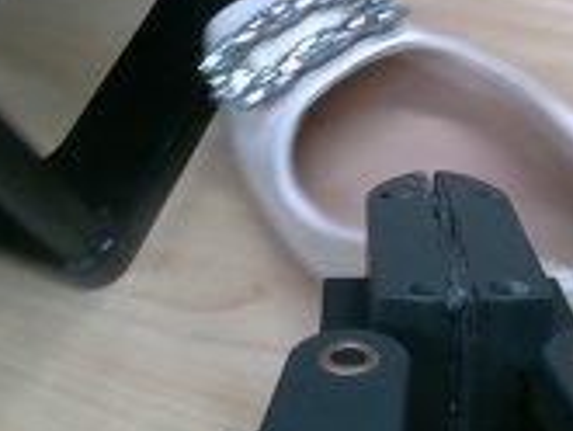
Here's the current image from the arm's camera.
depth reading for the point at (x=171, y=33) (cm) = 27.3
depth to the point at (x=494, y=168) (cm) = 21.7
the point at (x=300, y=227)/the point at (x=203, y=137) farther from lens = point at (x=203, y=137)
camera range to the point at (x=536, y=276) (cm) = 8.3
